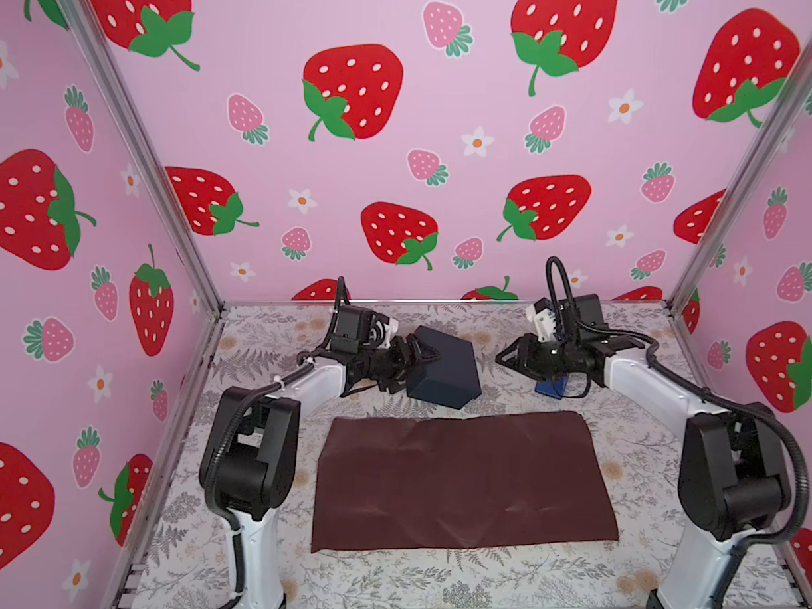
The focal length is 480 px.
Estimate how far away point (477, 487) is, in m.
0.927
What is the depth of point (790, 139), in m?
0.909
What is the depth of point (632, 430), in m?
1.011
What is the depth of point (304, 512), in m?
0.902
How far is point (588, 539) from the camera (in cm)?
85.9
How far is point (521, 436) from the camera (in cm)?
100.1
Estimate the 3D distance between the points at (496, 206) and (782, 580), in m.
0.872
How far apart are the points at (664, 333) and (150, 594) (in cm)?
120.4
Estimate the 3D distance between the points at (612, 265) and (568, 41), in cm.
52.8
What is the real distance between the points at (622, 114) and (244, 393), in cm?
84.8
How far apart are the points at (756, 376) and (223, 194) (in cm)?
117.2
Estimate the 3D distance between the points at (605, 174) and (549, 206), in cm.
12.7
